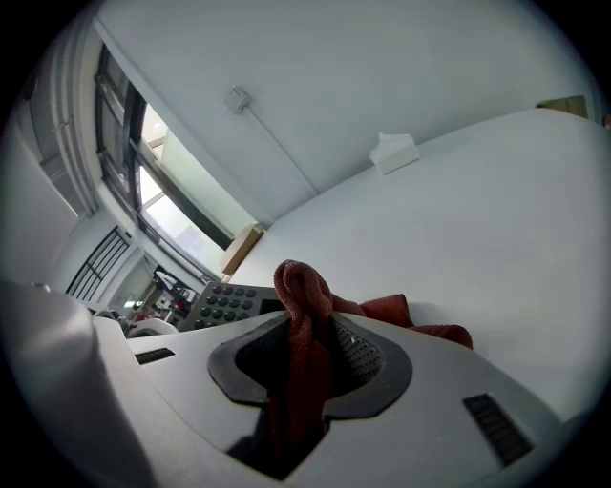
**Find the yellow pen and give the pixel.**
Can't see any yellow pen

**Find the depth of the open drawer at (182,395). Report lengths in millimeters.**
Not in frame

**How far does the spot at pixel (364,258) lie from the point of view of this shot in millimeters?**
176

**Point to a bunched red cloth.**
(303,285)

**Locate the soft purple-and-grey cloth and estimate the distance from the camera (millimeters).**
No soft purple-and-grey cloth in view

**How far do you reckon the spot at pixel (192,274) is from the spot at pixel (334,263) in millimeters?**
3710

